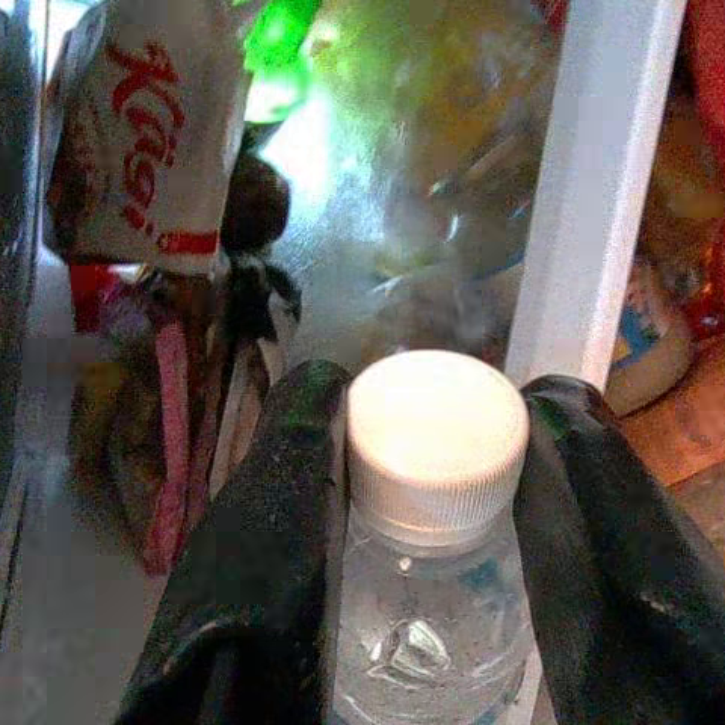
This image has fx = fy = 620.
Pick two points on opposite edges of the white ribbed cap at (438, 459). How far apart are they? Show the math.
Actual size ≈ 3.0 cm
Edges: (438, 351), (438, 546)
Size in the image = 546 − 351 = 195 px
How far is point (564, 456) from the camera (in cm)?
7.6
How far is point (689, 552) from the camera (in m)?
0.061
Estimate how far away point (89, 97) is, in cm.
33.5
